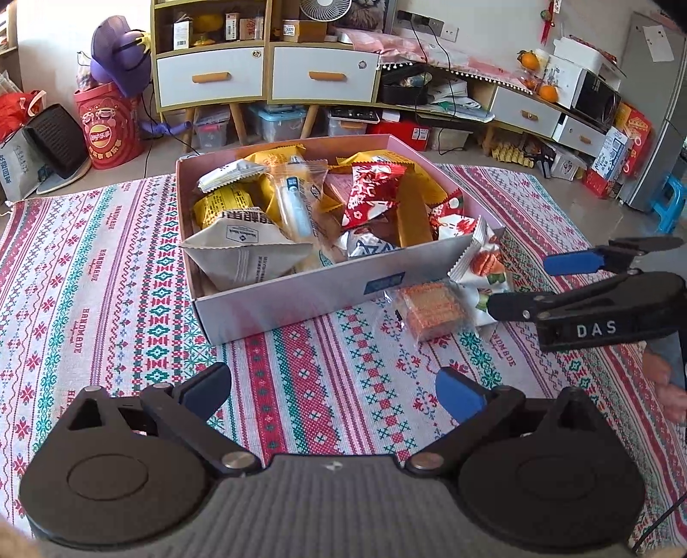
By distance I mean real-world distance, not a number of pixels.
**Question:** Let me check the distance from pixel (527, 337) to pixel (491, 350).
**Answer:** 4.4 centimeters

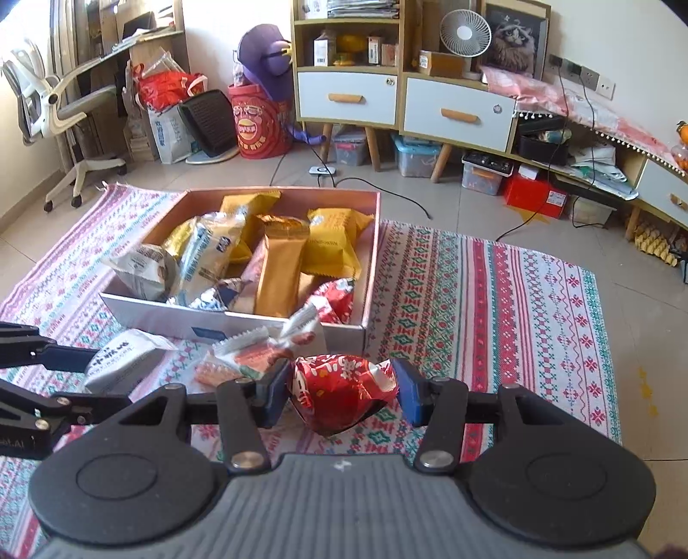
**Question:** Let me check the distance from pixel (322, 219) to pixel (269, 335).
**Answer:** 14.4 centimeters

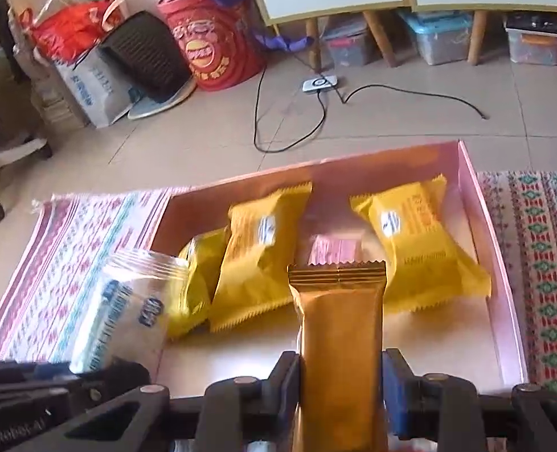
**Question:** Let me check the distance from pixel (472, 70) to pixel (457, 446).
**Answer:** 114.1 centimeters

